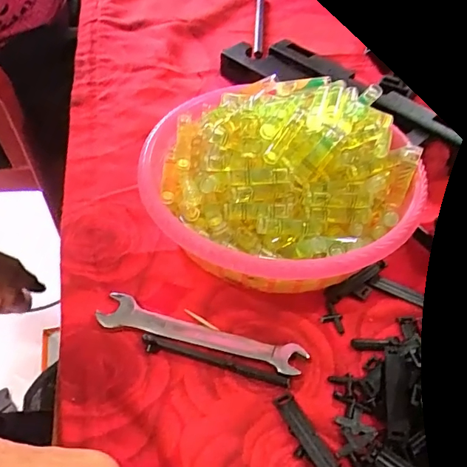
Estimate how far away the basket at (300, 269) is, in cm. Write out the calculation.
Edges: (143, 144), (401, 246)
Actual size parallel to the image plane ≈ 17.7 cm
Size in the image = √((401 - 143)² + (246 - 144)²) = 277 px
Focal length ≈ 480 px
Distance from the camera = focal length × actual size / size in the image = 480 × 17.7 / 277 = 30.7 cm
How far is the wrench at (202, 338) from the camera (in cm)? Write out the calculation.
Edges: (95, 315), (297, 369)
Actual size parallel to the image plane ≈ 11.6 cm
Size in the image = √((297 - 95)² + (369 - 315)²) = 209 px
Distance from the camera = focal length × actual size / size in the image = 480 × 11.6 / 209 = 26.6 cm
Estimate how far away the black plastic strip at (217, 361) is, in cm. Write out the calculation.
Edges: (143, 341), (290, 380)
Actual size parallel to the image plane ≈ 8.2 cm
Size in the image = √((290 - 143)² + (380 - 341)²) = 152 px
Distance from the camera = focal length × actual size / size in the image = 480 × 8.2 / 152 = 25.9 cm
